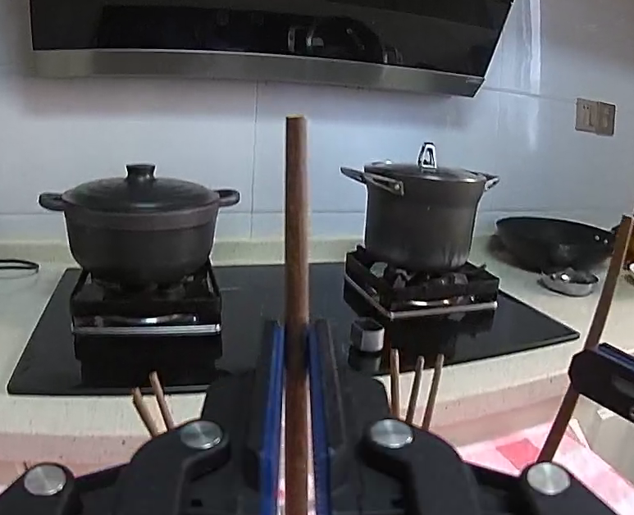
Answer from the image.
How far away does the surface at 105,92 sit from the point where this was shot in centimeters? -> 89.7
What is the depth value of the surface at 144,260 in centimeters? -> 65.2
I'd like the distance from the camera to the surface at 536,413. [centimeters] -> 64.2
